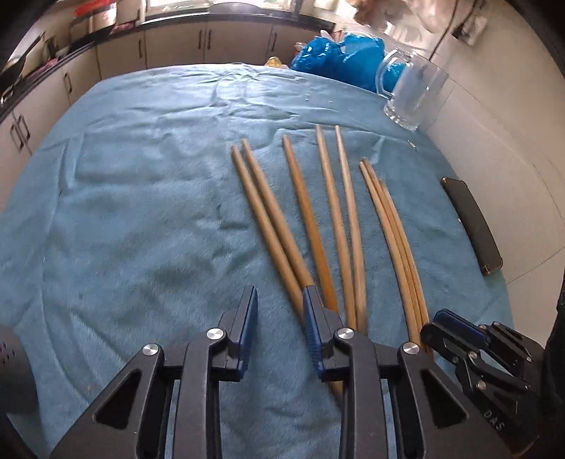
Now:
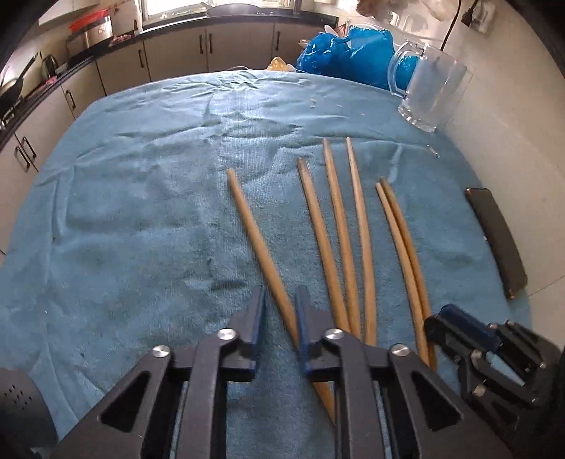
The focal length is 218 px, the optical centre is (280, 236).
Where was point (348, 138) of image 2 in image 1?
[337, 127]
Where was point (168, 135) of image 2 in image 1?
[179, 111]
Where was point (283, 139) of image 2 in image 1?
[281, 122]
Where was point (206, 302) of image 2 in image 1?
[214, 239]
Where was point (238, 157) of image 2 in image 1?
[243, 132]
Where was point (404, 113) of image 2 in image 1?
[388, 112]
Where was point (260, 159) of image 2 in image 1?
[262, 135]
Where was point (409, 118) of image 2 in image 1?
[392, 117]
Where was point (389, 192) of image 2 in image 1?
[370, 170]
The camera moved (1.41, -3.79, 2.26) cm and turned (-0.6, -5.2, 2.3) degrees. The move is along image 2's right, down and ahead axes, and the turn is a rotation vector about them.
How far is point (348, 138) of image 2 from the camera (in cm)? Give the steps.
Same point in image 1: (337, 127)
Lens distortion: too large to triangulate
Estimated depth: about 21.2 cm
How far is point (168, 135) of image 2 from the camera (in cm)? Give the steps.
Same point in image 1: (179, 111)
Lens distortion: too large to triangulate
Estimated depth: about 19.4 cm
